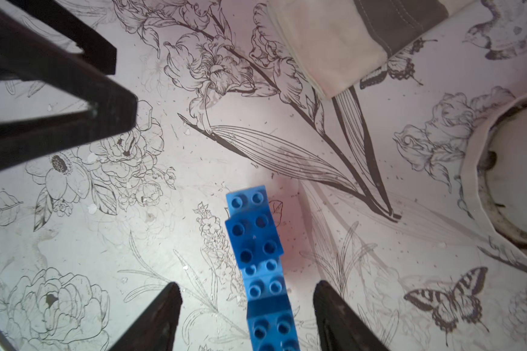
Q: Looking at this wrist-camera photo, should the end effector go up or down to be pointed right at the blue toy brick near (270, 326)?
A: down
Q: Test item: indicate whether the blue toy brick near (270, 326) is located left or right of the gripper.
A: right
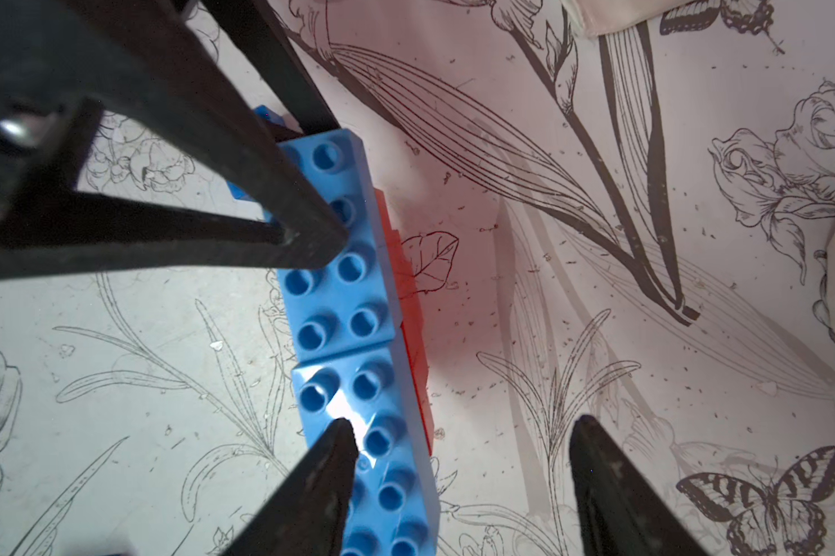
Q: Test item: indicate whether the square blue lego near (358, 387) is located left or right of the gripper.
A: left
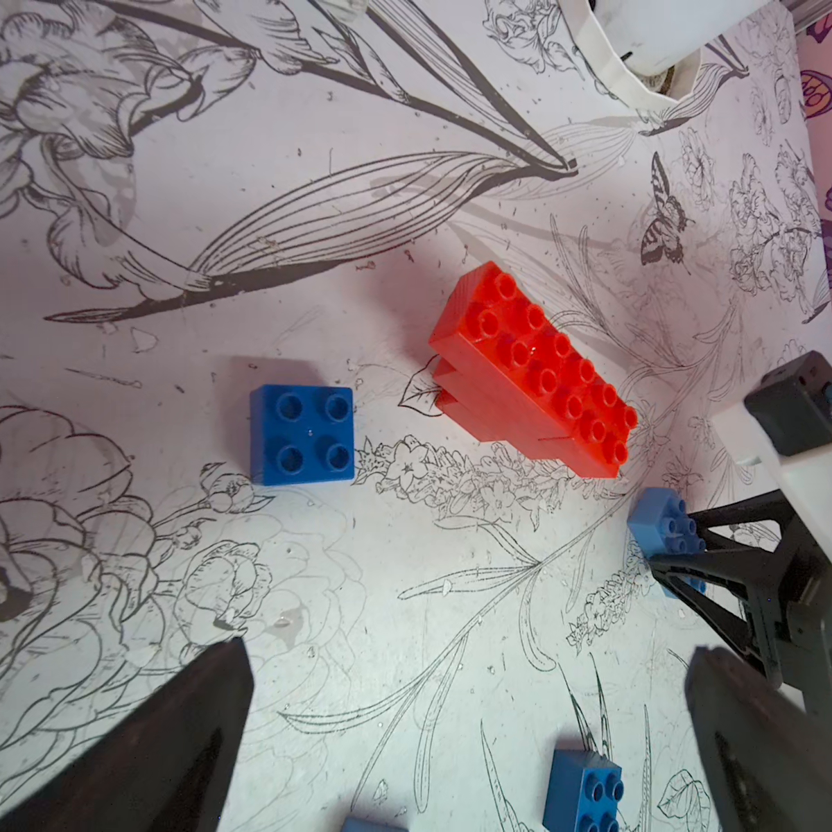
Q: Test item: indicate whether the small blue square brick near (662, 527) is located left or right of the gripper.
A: right
